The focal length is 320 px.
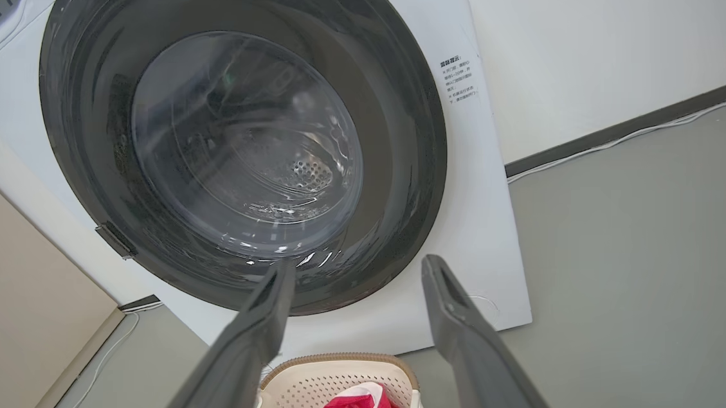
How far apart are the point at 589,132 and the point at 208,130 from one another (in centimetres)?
105.1

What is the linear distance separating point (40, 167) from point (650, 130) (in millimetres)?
1438

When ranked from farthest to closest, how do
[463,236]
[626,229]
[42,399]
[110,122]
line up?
1. [42,399]
2. [626,229]
3. [463,236]
4. [110,122]

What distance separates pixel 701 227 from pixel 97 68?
1030 mm

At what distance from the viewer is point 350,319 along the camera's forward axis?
22.36 inches

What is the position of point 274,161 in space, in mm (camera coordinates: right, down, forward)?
(-131, -62, 465)

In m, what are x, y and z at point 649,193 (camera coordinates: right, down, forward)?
(0.683, -0.025, 0.749)

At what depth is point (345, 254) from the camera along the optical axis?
467mm

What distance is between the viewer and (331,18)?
32.2cm

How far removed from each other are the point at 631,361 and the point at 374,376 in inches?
15.98

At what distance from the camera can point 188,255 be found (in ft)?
1.555

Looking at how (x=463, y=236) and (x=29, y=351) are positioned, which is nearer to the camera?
(x=463, y=236)

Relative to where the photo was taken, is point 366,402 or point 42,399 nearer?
point 366,402

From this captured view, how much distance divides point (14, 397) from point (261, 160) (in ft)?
4.518

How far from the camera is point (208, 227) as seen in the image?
483 millimetres

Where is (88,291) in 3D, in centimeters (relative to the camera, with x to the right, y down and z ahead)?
(-121.6, 38.2, 128.0)

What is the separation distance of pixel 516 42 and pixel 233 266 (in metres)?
0.881

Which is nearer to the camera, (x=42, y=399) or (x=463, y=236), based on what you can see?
(x=463, y=236)

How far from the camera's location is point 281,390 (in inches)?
21.25

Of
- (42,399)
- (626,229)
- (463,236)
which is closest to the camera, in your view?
(463,236)

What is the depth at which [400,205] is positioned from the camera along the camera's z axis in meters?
0.426

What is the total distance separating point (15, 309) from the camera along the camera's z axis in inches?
40.31

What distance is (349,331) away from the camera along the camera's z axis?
1.913 ft
